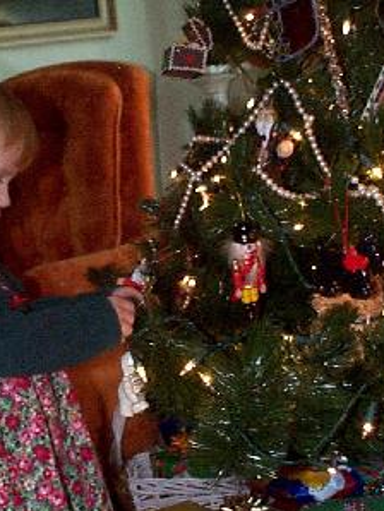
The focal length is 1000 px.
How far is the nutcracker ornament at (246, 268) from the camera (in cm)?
130.4
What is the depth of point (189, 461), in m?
1.595
